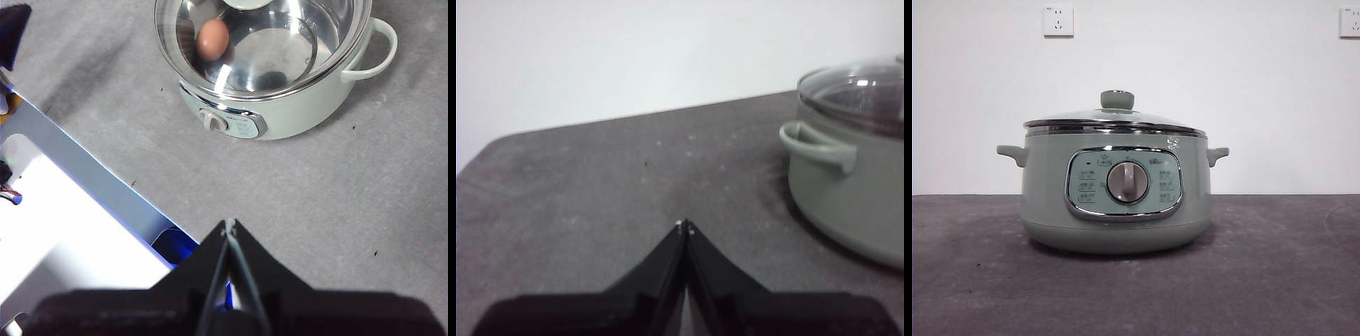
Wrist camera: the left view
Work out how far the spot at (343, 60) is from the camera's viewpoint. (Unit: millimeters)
It's roughly 319mm from the lens.
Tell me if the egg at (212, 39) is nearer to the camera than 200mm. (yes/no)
No.
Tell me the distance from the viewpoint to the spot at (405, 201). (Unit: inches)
Somewhere near 15.5in.
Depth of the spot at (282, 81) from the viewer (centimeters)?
Close to 43.0cm.
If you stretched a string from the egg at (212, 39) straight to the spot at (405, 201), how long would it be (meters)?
That's roughly 0.326m.
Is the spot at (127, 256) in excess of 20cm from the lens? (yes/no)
Yes.
